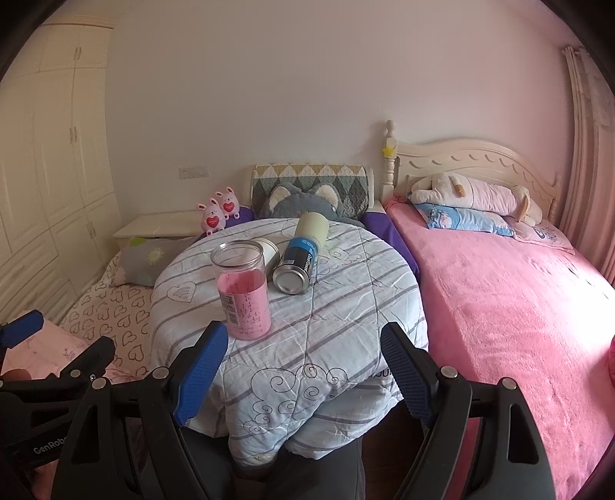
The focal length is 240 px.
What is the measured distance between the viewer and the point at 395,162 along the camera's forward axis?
4.204 feet

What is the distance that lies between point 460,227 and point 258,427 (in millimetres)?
1245

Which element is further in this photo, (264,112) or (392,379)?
(264,112)

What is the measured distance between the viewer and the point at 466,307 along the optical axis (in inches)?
22.41

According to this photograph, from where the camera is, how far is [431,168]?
124.3 centimetres

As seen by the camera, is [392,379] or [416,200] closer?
[392,379]

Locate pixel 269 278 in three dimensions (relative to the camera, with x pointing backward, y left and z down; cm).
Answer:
(-45.7, 6.4, 2.8)

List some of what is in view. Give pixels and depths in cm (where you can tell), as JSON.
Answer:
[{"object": "pale green lid", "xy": [313, 227], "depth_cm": 52.5}, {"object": "white cup", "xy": [267, 252]}, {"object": "pink blanket", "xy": [500, 300], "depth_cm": 56.4}, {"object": "striped light-blue quilt", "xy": [308, 327], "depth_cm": 34.5}]

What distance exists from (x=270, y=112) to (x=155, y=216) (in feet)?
3.950

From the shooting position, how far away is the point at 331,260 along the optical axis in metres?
0.518

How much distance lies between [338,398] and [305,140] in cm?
137.8

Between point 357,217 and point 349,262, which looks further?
point 357,217

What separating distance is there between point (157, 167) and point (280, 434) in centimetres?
189.7

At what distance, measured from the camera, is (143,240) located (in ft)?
4.115

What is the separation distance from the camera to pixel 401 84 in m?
1.033

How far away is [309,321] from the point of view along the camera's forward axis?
0.357 meters

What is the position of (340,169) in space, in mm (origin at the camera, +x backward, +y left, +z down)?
(-1283, -217, -542)

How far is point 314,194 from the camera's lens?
1.181 meters
